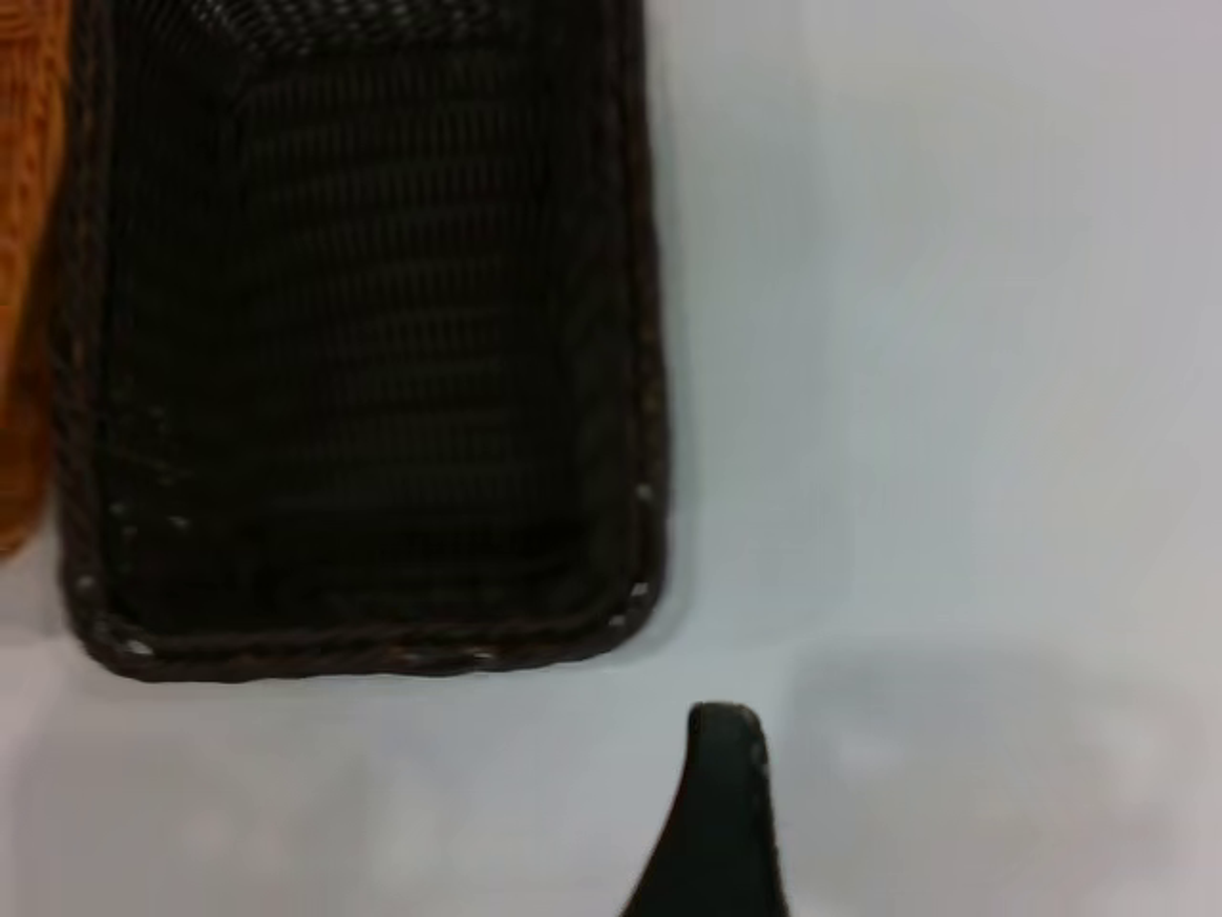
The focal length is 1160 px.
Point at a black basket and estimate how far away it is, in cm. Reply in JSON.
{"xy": [363, 344], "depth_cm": 49.3}
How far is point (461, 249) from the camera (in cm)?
49.9
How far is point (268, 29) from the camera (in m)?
0.522
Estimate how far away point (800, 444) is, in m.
0.467
